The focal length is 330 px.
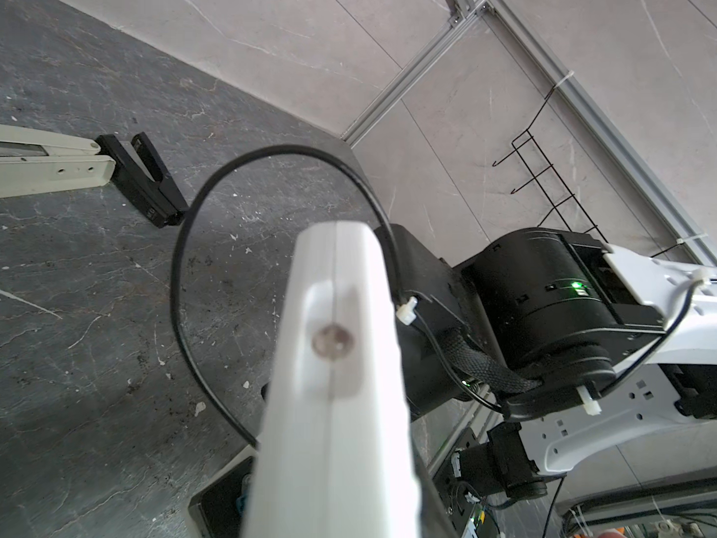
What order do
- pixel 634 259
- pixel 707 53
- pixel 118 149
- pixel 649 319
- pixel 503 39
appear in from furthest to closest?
pixel 503 39
pixel 707 53
pixel 118 149
pixel 634 259
pixel 649 319

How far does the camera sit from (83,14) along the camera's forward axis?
1.413ft

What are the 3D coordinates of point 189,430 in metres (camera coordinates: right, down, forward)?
(-0.146, 0.129, 0.286)

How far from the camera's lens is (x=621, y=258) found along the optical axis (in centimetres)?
19.5

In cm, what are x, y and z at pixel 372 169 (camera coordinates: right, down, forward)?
(4.0, -27.8, 97.2)

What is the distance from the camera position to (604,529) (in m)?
0.693

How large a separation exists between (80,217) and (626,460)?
0.966 meters

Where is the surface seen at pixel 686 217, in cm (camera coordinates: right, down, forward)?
(59.2, -8.6, 59.6)

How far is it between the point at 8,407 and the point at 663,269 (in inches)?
16.52

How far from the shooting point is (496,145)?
786mm

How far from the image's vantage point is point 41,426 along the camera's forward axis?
0.730 ft

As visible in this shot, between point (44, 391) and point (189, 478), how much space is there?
12.0 centimetres

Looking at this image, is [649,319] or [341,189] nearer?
[649,319]

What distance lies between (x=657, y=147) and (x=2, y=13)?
3.277ft

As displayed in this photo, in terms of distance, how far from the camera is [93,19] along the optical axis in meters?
0.442

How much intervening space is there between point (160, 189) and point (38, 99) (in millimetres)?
139

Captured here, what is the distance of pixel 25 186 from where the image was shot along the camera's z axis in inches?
10.95

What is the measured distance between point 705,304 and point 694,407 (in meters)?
0.174

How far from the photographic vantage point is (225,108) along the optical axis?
1.872 ft

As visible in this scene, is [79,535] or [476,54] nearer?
[79,535]

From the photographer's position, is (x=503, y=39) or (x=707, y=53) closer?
(x=707, y=53)

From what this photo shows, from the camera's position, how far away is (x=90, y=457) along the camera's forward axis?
0.233 m

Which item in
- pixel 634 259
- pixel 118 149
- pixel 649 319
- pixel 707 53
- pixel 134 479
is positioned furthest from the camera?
pixel 707 53
